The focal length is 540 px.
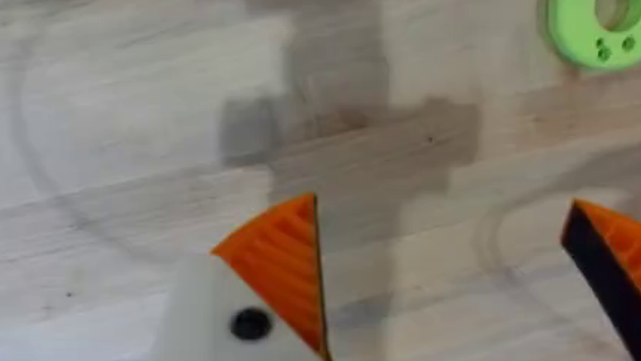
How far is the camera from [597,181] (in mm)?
431

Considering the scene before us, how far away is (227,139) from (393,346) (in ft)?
0.720

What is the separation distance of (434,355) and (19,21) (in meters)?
0.401

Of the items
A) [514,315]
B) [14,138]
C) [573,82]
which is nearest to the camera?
[14,138]

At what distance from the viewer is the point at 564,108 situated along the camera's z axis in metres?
0.414

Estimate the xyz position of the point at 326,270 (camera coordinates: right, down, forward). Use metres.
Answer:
(0.005, 0.071, 0.425)

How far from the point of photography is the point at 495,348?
18.05 inches

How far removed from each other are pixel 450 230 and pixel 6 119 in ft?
1.099

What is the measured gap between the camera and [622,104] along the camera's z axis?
41.9cm

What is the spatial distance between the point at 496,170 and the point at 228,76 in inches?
8.50

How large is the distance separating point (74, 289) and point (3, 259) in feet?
0.178

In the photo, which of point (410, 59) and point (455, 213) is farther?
point (455, 213)

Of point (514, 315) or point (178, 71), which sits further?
point (514, 315)

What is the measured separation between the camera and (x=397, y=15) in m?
0.386

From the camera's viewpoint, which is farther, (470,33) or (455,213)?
(455,213)

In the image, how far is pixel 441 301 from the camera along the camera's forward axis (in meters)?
0.442

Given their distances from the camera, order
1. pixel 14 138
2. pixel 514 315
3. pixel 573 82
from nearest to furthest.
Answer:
pixel 14 138 < pixel 573 82 < pixel 514 315

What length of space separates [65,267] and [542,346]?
1.299 feet

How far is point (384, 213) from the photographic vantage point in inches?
16.50

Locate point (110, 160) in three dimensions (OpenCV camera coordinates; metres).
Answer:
(-0.151, -0.014, 0.388)

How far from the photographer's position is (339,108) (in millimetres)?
396

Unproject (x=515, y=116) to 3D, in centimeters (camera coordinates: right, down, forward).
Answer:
(14.9, -4.9, 41.2)

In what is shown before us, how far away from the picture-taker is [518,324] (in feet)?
1.494
